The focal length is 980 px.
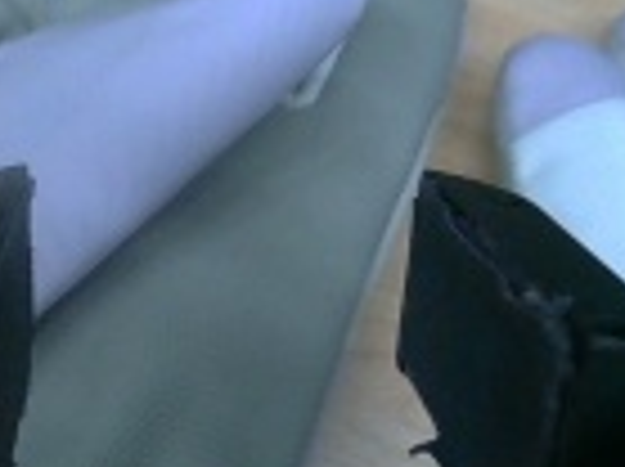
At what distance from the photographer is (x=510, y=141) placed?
209 millimetres

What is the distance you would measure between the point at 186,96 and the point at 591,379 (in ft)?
0.337

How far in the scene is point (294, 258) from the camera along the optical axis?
196 mm

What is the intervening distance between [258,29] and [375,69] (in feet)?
0.173

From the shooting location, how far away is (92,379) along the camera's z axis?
171 mm

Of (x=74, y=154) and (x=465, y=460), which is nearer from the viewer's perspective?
(x=465, y=460)

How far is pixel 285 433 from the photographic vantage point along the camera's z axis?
180mm

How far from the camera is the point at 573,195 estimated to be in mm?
196

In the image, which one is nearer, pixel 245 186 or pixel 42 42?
pixel 42 42

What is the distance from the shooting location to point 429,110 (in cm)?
22.0

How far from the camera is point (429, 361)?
10.0 centimetres

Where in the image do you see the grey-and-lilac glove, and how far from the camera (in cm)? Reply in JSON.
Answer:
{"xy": [186, 253], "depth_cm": 18.7}

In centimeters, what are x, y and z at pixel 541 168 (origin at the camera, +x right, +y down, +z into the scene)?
(4.3, -1.3, 20.1)

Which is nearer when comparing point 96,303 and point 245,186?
point 96,303

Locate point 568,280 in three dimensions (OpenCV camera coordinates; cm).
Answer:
(2.0, 0.4, 8.4)

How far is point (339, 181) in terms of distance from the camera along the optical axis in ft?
0.672

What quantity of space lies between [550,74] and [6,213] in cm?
15.0

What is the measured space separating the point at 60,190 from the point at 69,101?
0.67 inches
